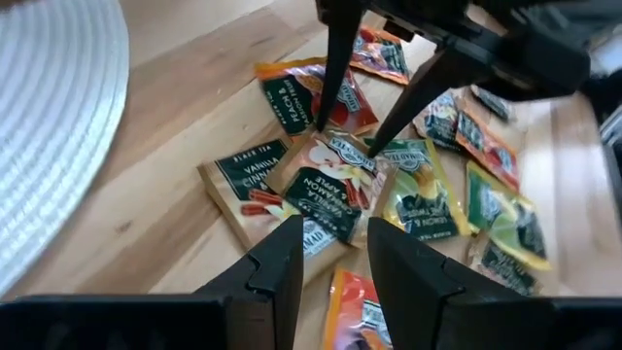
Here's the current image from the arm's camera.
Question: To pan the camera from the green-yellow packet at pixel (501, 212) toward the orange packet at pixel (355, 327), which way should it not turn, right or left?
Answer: right

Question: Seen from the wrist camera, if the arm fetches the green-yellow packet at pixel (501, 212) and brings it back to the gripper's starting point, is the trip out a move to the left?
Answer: no

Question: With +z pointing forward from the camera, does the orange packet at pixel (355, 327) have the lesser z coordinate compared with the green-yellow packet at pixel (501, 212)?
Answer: yes

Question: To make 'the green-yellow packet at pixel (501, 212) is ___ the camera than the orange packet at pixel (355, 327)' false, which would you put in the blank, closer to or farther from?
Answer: closer to

